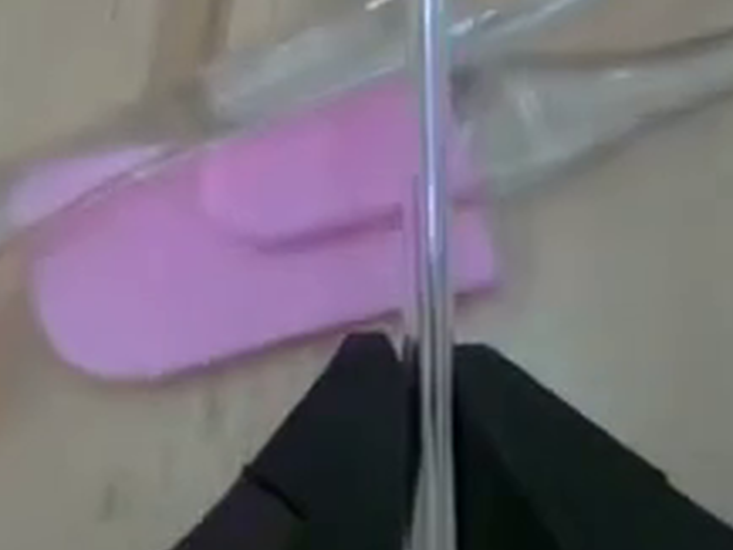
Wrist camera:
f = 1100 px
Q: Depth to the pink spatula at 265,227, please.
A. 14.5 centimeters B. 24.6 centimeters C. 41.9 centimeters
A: A.
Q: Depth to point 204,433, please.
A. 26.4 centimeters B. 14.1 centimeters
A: B.
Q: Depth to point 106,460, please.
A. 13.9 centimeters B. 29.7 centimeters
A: A.
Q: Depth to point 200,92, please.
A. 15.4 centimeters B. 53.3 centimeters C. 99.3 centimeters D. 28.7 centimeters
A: A.
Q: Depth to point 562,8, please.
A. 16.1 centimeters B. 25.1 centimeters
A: A.
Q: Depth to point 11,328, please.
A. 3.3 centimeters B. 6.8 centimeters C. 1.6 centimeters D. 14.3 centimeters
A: D.
